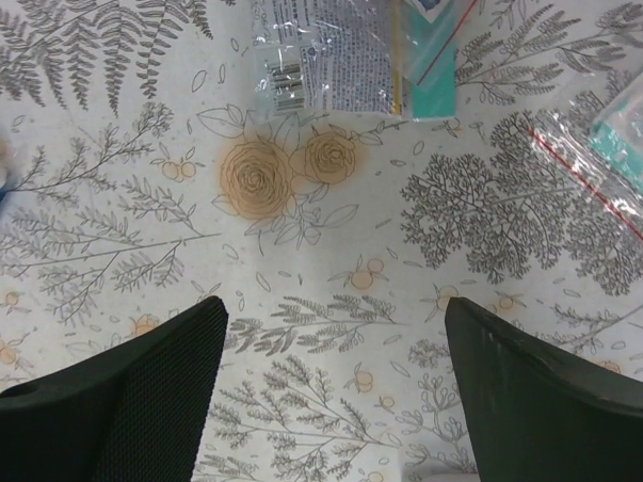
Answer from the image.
Q1. In the actual world, the point at <612, 86> is how far from the point at <323, 268>? Give it in meters. Answer in a sentence.
A1. It comes to 0.164 metres.

Q2. What's the camera's distance to the point at <612, 86>? Give it in meters. Tell me briefly.
A2. Around 0.207 metres.

Q3. i need the depth for the point at <323, 268>
Give it in meters. Tell me briefly.
A3. Looks like 0.252 metres.

Q4. Estimate how far from the lens the point at <617, 333> is. Give it in meters. Answer in a sentence.
A4. It's roughly 0.233 metres from the lens.

Q5. So how far is the point at <368, 360> from the point at <187, 437>? Give it in meters. Tell me briefly.
A5. Somewhere around 0.160 metres.

